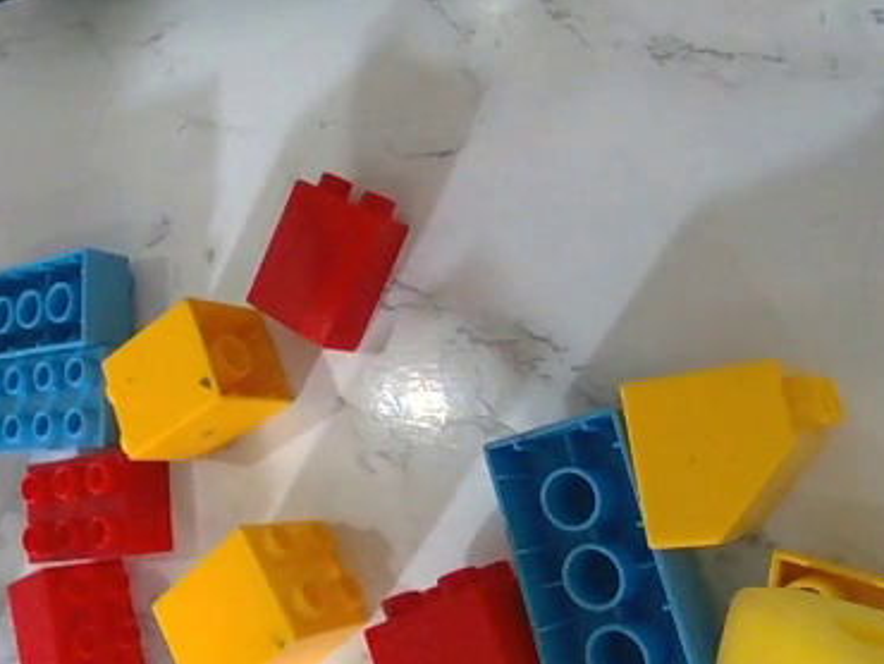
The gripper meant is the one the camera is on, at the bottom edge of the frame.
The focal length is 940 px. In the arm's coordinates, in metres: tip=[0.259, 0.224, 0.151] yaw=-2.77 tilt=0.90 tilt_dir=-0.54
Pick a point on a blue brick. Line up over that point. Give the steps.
Blue brick: at (619, 610)
Going straight down, the gripper lands at: (673, 568)
Offset right in the picture ~ -0.013 m
Offset up in the picture ~ -0.009 m
Picture right, in the arm's axes = (cos(yaw), sin(yaw)) = (cos(-2.77), sin(-2.77)) = (-0.932, -0.363)
Picture up, in the arm's axes = (-sin(yaw), cos(yaw)) = (0.363, -0.932)
Move = offset right * picture right + offset up * picture up = -0.013 * (-0.932, -0.363) + (-0.009) * (0.363, -0.932) = (0.009, 0.013) m
Goal = tip + move = (0.259, 0.224) + (0.009, 0.013) = (0.268, 0.237) m
Distance to move = sqrt(0.009**2 + 0.013**2) = 0.016 m
Lined up before moving (within 0.02 m)? 0.016 < 0.02, so yes
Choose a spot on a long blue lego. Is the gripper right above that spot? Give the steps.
Long blue lego: at (41, 400)
Going straight down, the gripper lands at: (673, 568)
Offset right in the picture ~ -0.200 m
Offset up in the picture ~ 0.045 m
Picture right, in the arm's axes = (cos(yaw), sin(yaw)) = (cos(-2.77), sin(-2.77)) = (-0.932, -0.363)
Picture up, in the arm's axes = (-sin(yaw), cos(yaw)) = (0.363, -0.932)
Move = offset right * picture right + offset up * picture up = -0.200 * (-0.932, -0.363) + 0.045 * (0.363, -0.932) = (0.203, 0.031) m
Goal = tip + move = (0.259, 0.224) + (0.203, 0.031) = (0.462, 0.255) m
Distance to move = sqrt(0.203**2 + 0.031**2) = 0.205 m
Lined up (within 0.02 m)? 0.205 >= 0.02, so no
